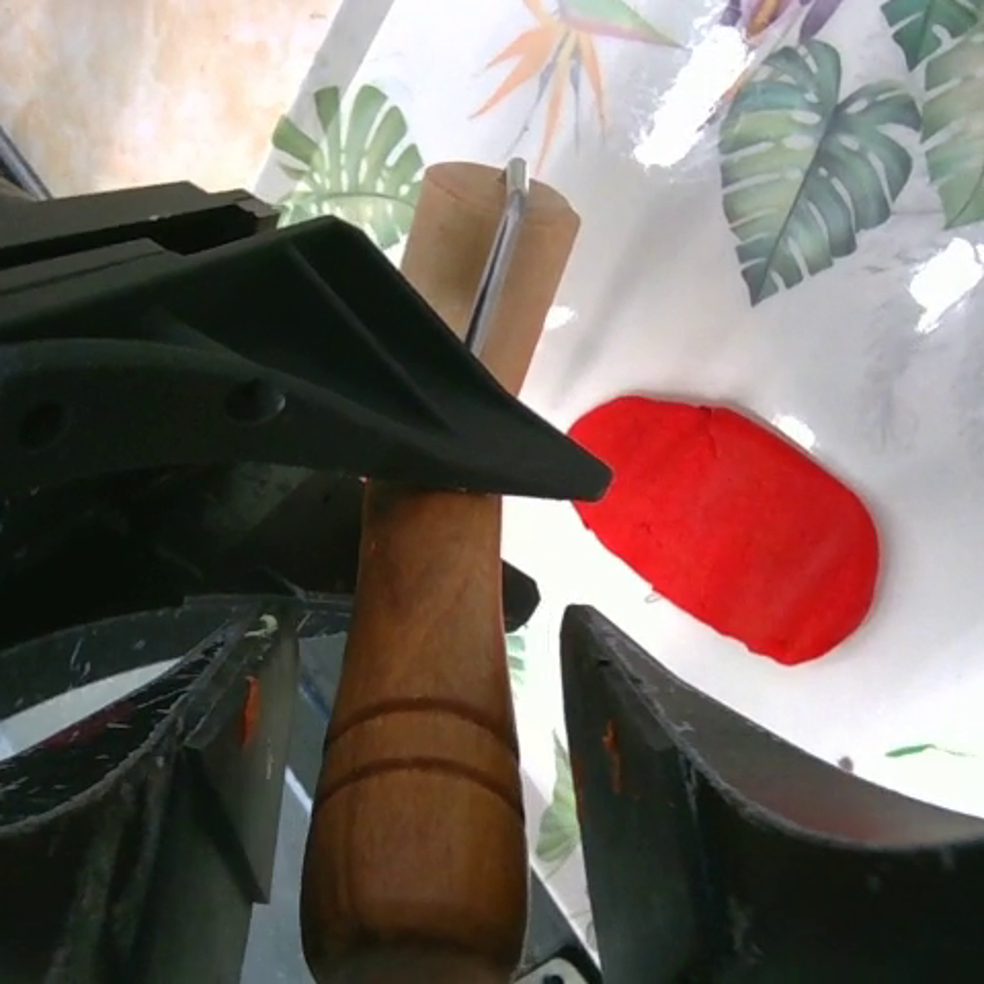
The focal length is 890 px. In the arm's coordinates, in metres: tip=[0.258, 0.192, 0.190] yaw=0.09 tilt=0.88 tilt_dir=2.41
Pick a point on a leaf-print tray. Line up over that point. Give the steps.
Leaf-print tray: pixel (927, 255)
Where the gripper would land: (423, 620)
Offset right in the picture ≈ 0.036 m
Offset up in the picture ≈ 0.061 m
Picture right, in the arm's axes = (cos(yaw), sin(yaw)) = (cos(0.09), sin(0.09)) = (0.996, 0.090)
Picture up, in the arm's axes = (-sin(yaw), cos(yaw)) = (-0.090, 0.996)
Move = offset right · picture right + offset up · picture up = 0.036 · (0.996, 0.090) + 0.061 · (-0.090, 0.996) = (0.030, 0.064) m
New position = tip + move = (0.258, 0.192) + (0.030, 0.064) = (0.288, 0.256) m
Distance to move = √(0.030² + 0.064²) = 0.071 m
Lined up already (within 0.02 m)? 0.071 ≥ 0.02, so no
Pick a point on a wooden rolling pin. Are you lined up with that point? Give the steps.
Wooden rolling pin: pixel (413, 866)
Where the gripper would land: (423, 620)
Offset right in the picture ≈ 0.029 m
Offset up in the picture ≈ -0.013 m
Picture right, in the arm's axes = (cos(yaw), sin(yaw)) = (cos(0.09), sin(0.09)) = (0.996, 0.090)
Picture up, in the arm's axes = (-sin(yaw), cos(yaw)) = (-0.090, 0.996)
Move = offset right · picture right + offset up · picture up = 0.029 · (0.996, 0.090) + (-0.013) · (-0.090, 0.996) = (0.030, -0.010) m
New position = tip + move = (0.258, 0.192) + (0.030, -0.010) = (0.288, 0.182) m
Distance to move = √(0.030² + (-0.010)²) = 0.032 m
Lined up (within 0.02 m)? 0.032 ≥ 0.02, so no
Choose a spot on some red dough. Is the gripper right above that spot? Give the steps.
Red dough: pixel (732, 523)
Where the gripper would land: (423, 620)
Offset right in the picture ≈ -0.012 m (measured parallel to the ground, though from here the point appears right of the landing spot)
Offset up in the picture ≈ -0.026 m (measured parallel to the ground, though from here the point appears above the landing spot)
Picture right, in the arm's axes = (cos(yaw), sin(yaw)) = (cos(0.09), sin(0.09)) = (0.996, 0.090)
Picture up, in the arm's axes = (-sin(yaw), cos(yaw)) = (-0.090, 0.996)
Move = offset right · picture right + offset up · picture up = -0.012 · (0.996, 0.090) + (-0.026) · (-0.090, 0.996) = (-0.010, -0.027) m
New position = tip + move = (0.258, 0.192) + (-0.010, -0.027) = (0.248, 0.165) m
Distance to move = √((-0.010)² + (-0.027)²) = 0.029 m
Lined up (within 0.02 m)? 0.029 ≥ 0.02, so no
